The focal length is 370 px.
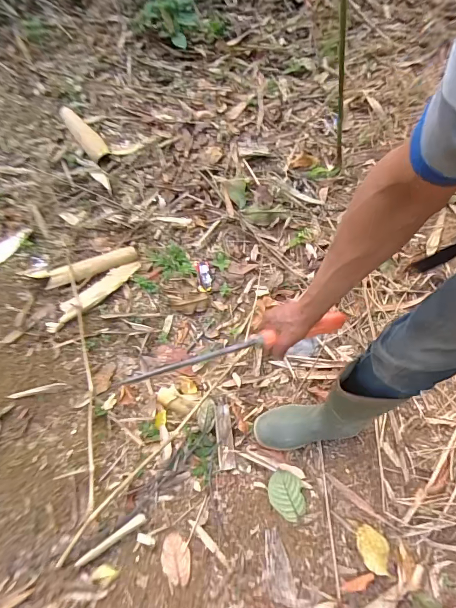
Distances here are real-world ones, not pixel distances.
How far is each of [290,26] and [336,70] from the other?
0.484 meters

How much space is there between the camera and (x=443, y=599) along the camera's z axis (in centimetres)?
74.5

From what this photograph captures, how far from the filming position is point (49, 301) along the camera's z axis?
1.095 m

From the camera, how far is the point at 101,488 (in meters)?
0.856

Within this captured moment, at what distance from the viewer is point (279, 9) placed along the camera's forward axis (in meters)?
2.014

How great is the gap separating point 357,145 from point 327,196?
303mm

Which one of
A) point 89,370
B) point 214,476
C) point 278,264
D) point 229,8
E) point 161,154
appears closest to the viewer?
point 214,476

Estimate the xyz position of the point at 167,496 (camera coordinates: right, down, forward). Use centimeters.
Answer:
(-13.8, 43.8, 84.9)

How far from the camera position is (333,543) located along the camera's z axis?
79.3 cm

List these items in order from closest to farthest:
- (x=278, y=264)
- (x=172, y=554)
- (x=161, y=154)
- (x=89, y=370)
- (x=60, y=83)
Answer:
(x=172, y=554)
(x=89, y=370)
(x=278, y=264)
(x=161, y=154)
(x=60, y=83)

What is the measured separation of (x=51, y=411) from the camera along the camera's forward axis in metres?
0.934

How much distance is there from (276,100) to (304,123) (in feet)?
0.708

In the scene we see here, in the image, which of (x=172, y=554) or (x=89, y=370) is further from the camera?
(x=89, y=370)

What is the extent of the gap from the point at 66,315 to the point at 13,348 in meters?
0.159

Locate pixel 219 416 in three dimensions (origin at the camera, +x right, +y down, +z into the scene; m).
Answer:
(-0.022, 0.278, 0.923)

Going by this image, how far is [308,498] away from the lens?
0.836 metres

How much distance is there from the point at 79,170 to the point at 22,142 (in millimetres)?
360

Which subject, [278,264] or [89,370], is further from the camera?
[278,264]

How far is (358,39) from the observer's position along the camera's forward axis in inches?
69.96

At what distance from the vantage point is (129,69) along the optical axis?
6.015 feet

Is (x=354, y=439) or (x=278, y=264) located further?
(x=278, y=264)

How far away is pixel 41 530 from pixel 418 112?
6.002 feet

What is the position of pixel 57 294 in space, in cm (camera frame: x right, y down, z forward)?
(-50.6, -2.8, 110.5)
